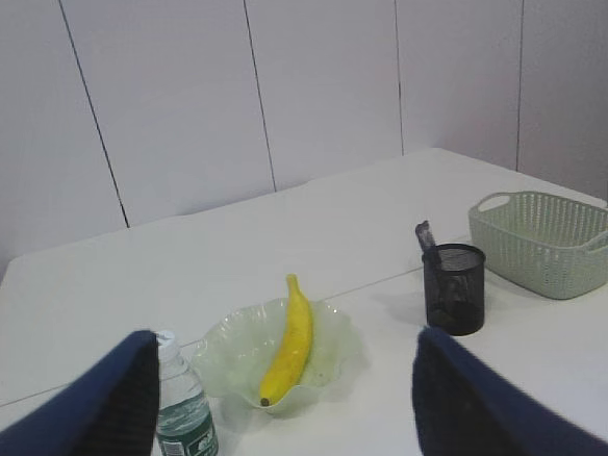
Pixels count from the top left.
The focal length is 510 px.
Operator: How far are the gripper fingertips from the bottle near 186,436? Round it. Reply in plain English.
Robot: Close to 44 cm.
